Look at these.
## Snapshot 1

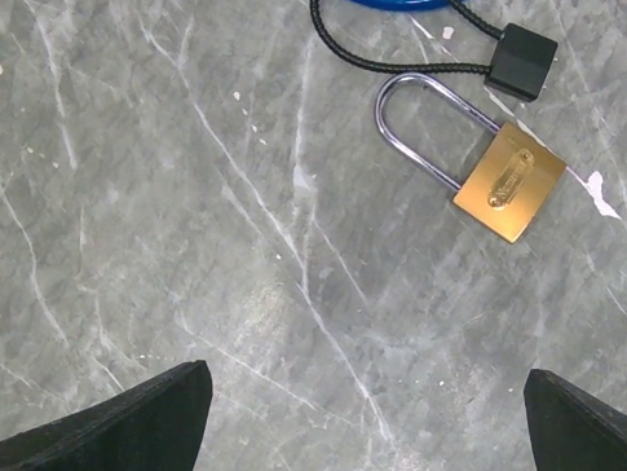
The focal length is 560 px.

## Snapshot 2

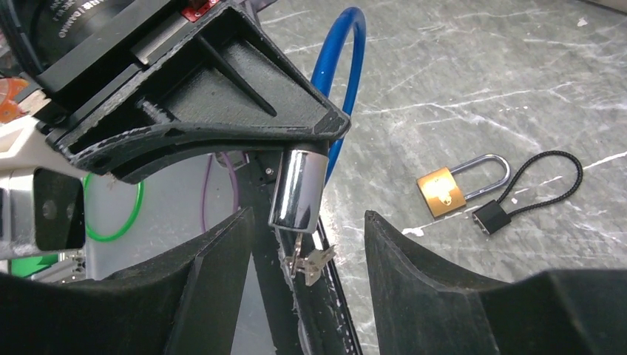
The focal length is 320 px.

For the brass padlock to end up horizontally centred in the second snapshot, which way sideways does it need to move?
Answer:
left
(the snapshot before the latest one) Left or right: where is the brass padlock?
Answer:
right
